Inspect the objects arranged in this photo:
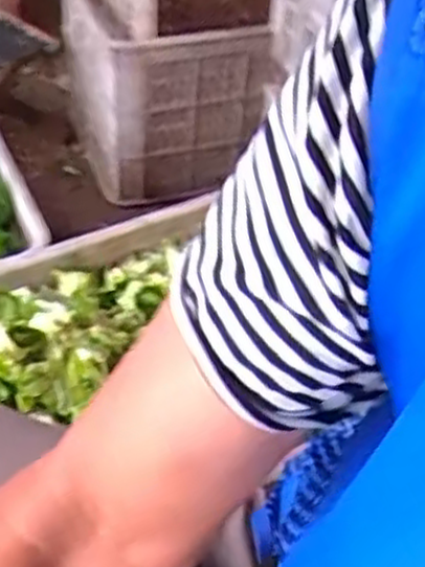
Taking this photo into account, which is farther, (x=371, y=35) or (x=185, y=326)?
(x=185, y=326)

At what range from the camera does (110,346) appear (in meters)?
0.73

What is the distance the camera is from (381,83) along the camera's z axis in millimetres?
226

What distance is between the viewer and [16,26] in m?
1.46

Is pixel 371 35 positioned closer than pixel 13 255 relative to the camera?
Yes

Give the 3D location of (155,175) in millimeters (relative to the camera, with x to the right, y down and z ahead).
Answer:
(-96, -179, 1382)

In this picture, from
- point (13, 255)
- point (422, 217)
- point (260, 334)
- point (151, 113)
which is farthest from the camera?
point (151, 113)

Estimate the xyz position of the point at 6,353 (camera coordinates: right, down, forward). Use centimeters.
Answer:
(-17.9, 6.1, 70.7)

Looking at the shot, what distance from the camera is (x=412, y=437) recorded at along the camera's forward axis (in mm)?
208

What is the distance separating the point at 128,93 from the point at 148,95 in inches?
1.24

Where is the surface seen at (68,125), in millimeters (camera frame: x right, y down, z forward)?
(-266, -292, 1530)

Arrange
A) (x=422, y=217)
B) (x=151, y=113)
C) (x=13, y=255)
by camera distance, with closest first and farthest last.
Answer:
(x=422, y=217) < (x=13, y=255) < (x=151, y=113)

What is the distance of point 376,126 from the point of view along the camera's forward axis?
22.7 centimetres

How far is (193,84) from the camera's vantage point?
1.31 m

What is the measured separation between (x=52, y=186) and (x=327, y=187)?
48.17 inches

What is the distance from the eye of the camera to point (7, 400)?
0.70m

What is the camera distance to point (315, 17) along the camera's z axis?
3.487ft

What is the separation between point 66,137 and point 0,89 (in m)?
0.14

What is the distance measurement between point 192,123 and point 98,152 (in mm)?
169

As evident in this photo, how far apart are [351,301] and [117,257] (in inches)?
26.28

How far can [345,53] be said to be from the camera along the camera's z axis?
0.23 meters

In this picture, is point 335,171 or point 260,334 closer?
point 335,171

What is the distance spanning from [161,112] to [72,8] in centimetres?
28.0
